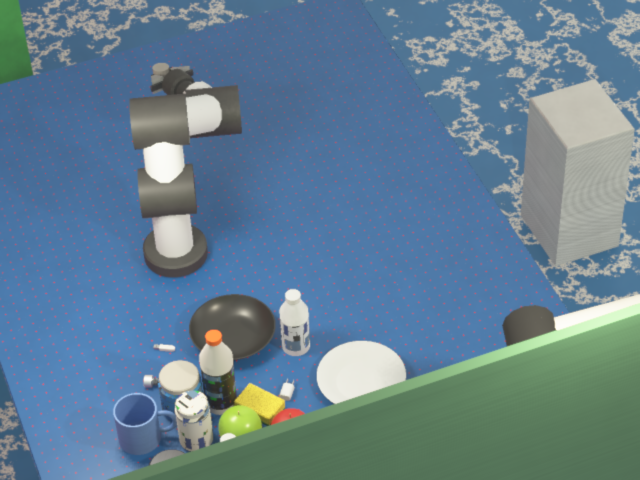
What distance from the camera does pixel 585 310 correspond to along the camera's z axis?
9.943 feet

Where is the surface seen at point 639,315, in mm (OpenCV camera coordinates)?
(513, 121, 2756)

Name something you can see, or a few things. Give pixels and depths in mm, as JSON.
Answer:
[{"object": "mug", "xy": [139, 423], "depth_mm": 3368}, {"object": "bottle", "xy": [217, 374], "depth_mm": 3292}]

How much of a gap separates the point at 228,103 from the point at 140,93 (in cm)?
47.7

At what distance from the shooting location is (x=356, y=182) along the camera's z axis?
12.545 ft

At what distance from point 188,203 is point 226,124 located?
9.22 inches

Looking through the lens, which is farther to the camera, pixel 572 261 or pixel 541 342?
pixel 572 261

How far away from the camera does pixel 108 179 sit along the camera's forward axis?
3.85m

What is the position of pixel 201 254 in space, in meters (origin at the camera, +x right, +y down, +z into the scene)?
(-0.251, 0.031, 3.640)

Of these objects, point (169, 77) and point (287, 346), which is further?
point (169, 77)

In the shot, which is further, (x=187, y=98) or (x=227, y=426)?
(x=187, y=98)

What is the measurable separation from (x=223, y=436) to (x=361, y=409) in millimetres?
598

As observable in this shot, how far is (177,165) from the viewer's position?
137.71 inches

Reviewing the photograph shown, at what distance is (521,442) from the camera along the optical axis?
2.88 metres

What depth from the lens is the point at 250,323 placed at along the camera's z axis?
3.54m

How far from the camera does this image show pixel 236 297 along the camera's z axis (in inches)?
140.00

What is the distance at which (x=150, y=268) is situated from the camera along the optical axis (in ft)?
11.97

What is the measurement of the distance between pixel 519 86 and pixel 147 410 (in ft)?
7.17
